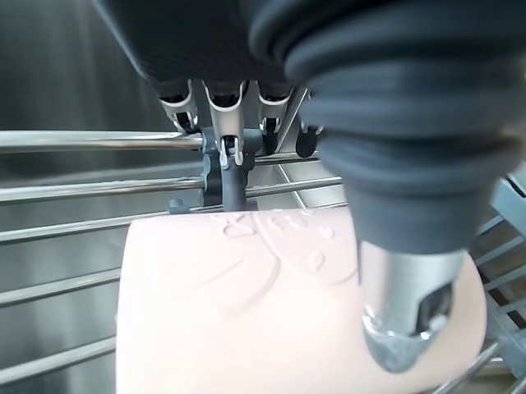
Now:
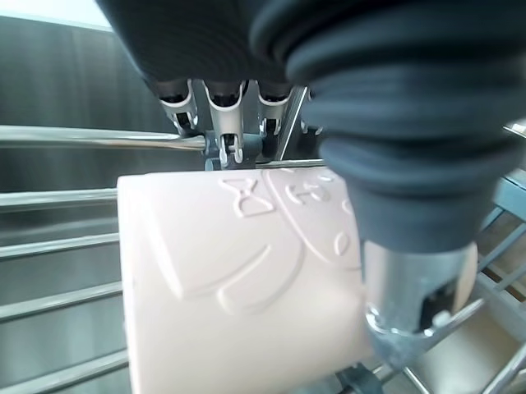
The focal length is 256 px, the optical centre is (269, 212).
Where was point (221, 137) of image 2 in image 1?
[221, 139]
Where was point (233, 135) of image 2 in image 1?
[234, 137]
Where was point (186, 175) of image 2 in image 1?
[175, 224]
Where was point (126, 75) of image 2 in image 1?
hidden
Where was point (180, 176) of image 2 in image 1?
[170, 226]
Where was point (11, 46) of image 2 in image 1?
out of view
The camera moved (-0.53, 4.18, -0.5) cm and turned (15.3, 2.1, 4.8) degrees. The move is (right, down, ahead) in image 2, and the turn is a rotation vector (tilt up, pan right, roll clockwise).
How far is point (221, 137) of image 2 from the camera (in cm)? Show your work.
In image 1: (221, 139)
Lens distortion: small
With the camera's turn undone = (221, 139) rotated by (-15.3, -2.1, -4.8) degrees = (210, 213)
Shift in y = 213 - 137 = 76 px
Pixels from centre = 213 - 212 = 1 px
Depth = (focal length × move down - pixels from centre × move ahead) / shift = (256 × 4.18 - 1 × (-0.5)) / 76 = (1070.08 - (-0.5)) / 76 = 1070.58 / 76 = 14.1 cm
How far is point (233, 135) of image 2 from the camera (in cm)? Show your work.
In image 1: (234, 137)
Lens distortion: small
With the camera's turn undone = (234, 137) rotated by (-15.3, -2.1, -4.8) degrees = (223, 211)
Shift in y = 211 - 135 = 76 px
Pixels from centre = 211 - 212 = -1 px
Depth = (focal length × move down - pixels from centre × move ahead) / shift = (256 × 4.18 - (-1) × (-0.5)) / 76 = (1070.08 - 0.5) / 76 = 1069.58 / 76 = 14.1 cm
